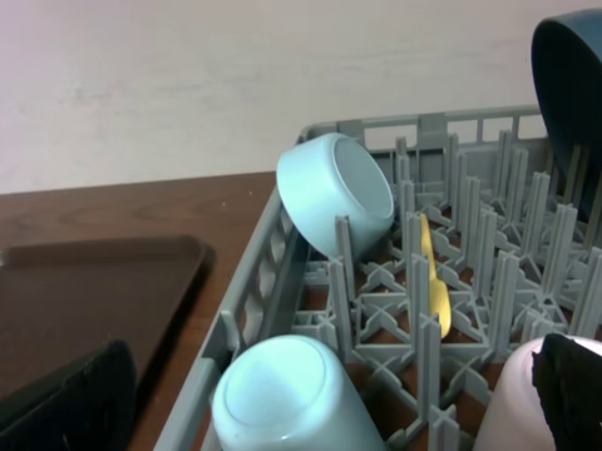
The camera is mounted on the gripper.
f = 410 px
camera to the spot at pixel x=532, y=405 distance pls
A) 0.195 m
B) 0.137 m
B
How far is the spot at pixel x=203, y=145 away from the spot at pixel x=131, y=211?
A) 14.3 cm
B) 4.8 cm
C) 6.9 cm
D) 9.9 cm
A
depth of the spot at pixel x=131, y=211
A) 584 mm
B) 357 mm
A
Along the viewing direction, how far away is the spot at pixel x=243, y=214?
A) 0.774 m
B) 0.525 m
B
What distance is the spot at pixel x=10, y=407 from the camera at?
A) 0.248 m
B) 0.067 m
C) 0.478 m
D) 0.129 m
B
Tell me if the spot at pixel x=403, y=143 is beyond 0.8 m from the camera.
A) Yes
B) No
B
